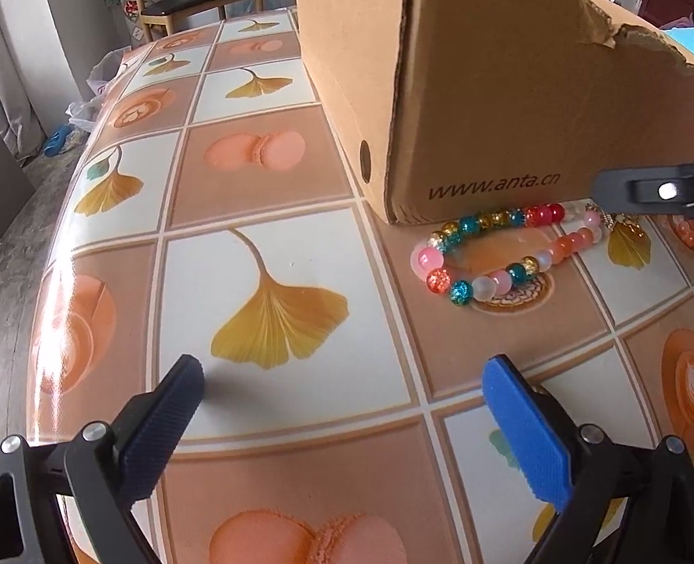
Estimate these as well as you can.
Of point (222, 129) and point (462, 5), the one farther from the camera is point (222, 129).
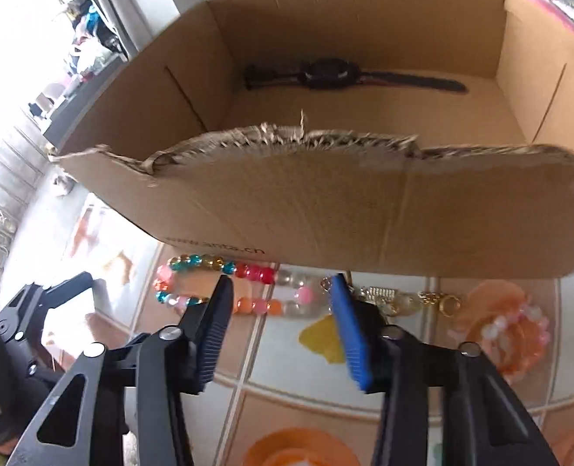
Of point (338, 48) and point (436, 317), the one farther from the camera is point (338, 48).
